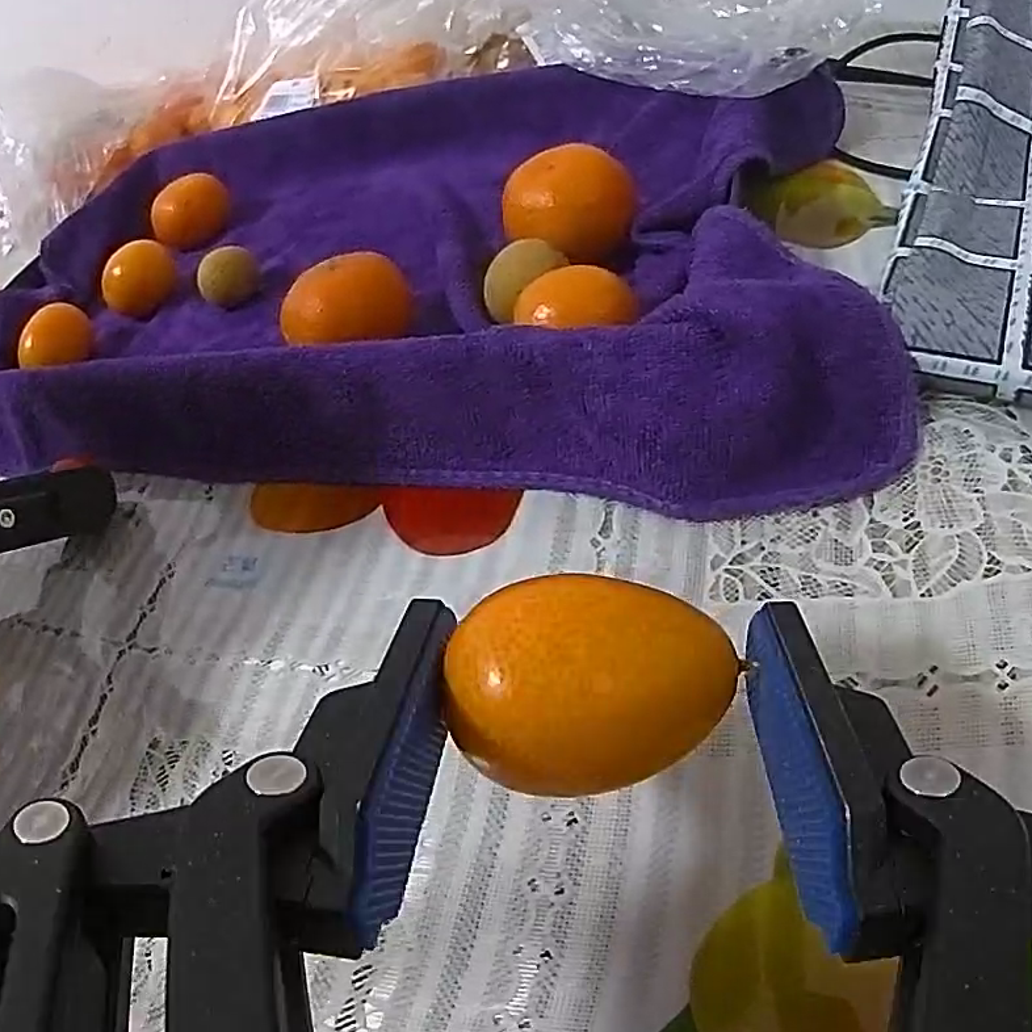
To start with the rightmost of the two items in the image, which should the arm pick up, the round tangerine near (138,277) or the oval orange fruit near (575,200)? The oval orange fruit
If paint floods the photo upward from the bottom, does the yellowish fruit near (575,686) stay clear of it longer than the oval orange fruit near (575,200)? No
Would tapping the round tangerine near (138,277) from the left move it closer to the middle of the image? Yes
To get the round tangerine near (138,277) sharp after focusing on the yellowish fruit near (575,686), would the focus have to move farther out? Yes
